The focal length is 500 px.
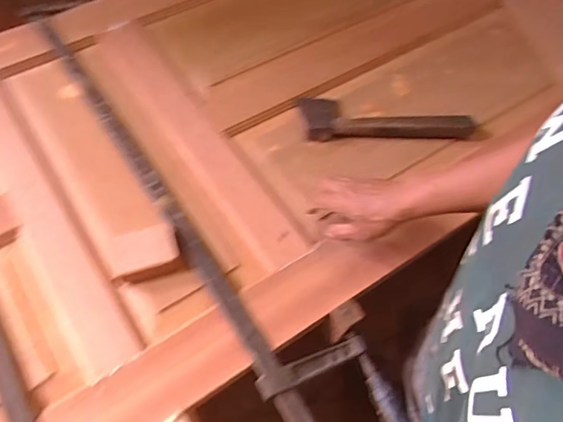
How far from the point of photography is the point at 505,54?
104.9 cm

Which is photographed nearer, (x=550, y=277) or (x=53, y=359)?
(x=550, y=277)

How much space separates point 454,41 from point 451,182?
0.559 metres

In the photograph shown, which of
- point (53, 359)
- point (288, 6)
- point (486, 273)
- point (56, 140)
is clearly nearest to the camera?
point (486, 273)

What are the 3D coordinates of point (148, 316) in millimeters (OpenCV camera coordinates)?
(-190, 150, 713)

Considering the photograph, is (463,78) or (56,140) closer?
(56,140)

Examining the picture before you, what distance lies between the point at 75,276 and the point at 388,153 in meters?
0.558

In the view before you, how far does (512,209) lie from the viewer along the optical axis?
35.6cm

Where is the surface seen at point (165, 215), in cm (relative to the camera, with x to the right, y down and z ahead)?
(-18.0, 0.6, 77.6)

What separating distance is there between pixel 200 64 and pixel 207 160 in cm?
22.3

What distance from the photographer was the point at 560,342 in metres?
0.235

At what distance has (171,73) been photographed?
3.084 feet

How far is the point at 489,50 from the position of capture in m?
1.053

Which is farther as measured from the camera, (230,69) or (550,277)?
(230,69)

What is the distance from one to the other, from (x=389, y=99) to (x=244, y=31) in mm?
327

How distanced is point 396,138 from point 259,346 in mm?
452

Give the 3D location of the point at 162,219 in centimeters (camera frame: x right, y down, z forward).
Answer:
(-18.3, 1.3, 76.9)

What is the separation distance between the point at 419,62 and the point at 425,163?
255 millimetres

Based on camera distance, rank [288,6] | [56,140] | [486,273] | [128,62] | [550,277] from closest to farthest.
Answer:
[550,277] < [486,273] < [56,140] < [128,62] < [288,6]

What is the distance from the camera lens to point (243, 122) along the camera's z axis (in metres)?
0.907

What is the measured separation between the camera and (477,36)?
106.7 cm

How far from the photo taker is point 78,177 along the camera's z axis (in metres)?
0.816

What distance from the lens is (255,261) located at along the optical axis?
772 millimetres
